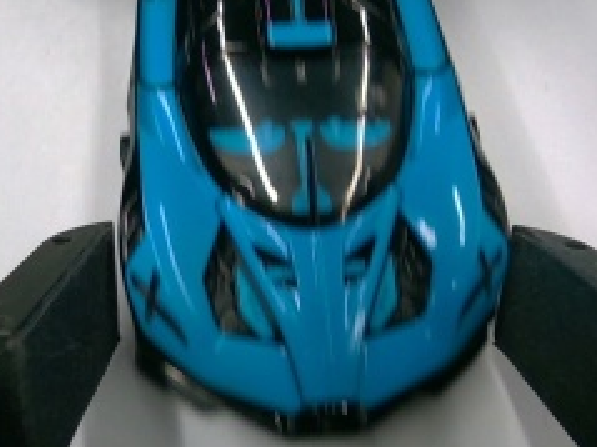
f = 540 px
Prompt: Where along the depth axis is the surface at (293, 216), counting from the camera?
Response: approx. 8.2 cm

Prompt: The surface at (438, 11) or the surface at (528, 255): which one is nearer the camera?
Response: the surface at (528, 255)

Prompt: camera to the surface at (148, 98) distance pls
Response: approx. 8.7 cm

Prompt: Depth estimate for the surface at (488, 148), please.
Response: approx. 13.1 cm

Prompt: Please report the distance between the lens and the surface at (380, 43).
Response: approx. 9.1 cm

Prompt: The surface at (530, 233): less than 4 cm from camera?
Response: no

